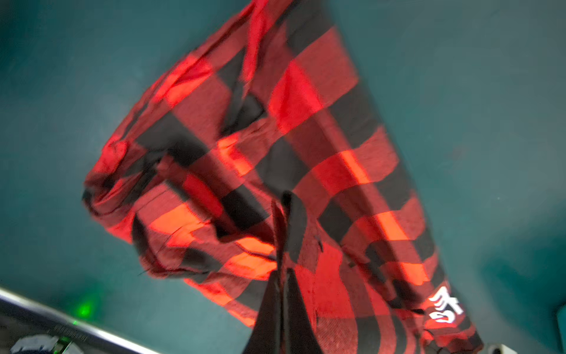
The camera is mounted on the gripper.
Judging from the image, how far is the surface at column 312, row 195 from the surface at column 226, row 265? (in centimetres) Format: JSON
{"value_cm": 10.3}
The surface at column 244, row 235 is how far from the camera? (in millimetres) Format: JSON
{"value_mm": 173}
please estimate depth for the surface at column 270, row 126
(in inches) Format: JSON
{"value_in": 6.0}
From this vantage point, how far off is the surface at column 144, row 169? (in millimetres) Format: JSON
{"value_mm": 151}
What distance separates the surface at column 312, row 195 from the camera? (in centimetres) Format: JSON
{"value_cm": 18.3}
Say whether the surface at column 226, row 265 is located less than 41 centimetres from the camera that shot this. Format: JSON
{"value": true}
